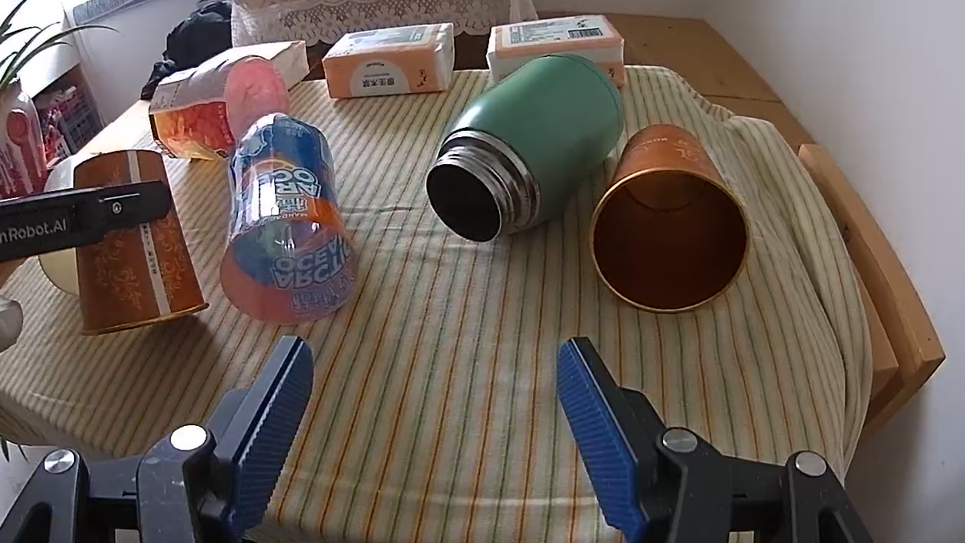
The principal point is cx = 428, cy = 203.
**Please provide the camera-relative position of the green flask as an (x, y, z) triple in inches, using the convention x right, y up, z forward.**
(1.7, 1.4, 8.7)

**Determine the vector, in inches, from the camera's origin to the small copper cup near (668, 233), with components along x right, y up, z forward.**
(5.2, -0.3, 9.6)

